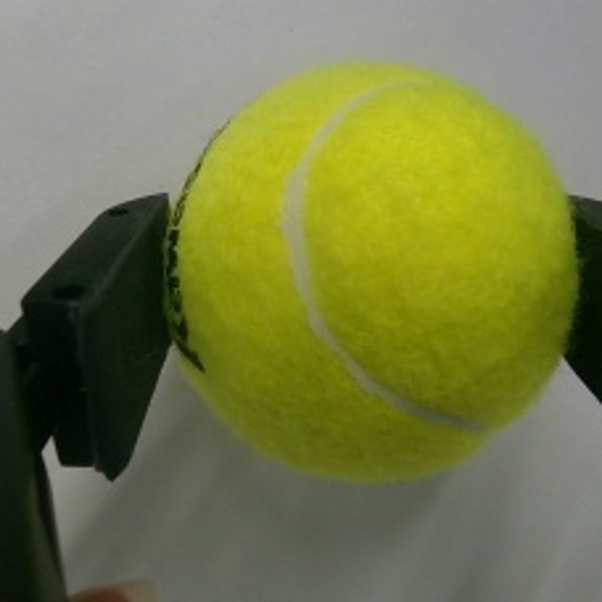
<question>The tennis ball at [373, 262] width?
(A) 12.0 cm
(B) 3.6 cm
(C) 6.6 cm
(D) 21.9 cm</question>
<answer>C</answer>
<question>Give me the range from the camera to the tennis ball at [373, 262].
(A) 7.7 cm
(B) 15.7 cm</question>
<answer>A</answer>
